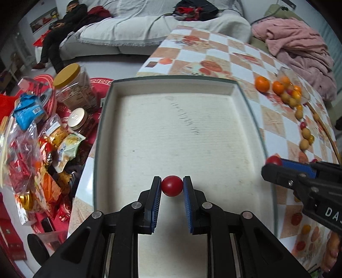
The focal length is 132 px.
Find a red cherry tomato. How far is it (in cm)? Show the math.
Position in the image: (172, 186)
Endpoints: (172, 175), (172, 197)
Apparent size = 197 - 175 = 22 px
Physical size: about 1.9 cm
Depth = focal length * physical size / apparent size = 132 * 1.9 / 22 = 11.4 cm
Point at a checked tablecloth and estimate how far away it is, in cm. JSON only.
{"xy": [214, 54], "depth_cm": 27.7}
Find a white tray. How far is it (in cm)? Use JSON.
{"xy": [171, 81], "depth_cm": 18.7}
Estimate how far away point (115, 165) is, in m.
0.155
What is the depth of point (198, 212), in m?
0.074
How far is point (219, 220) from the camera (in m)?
0.064
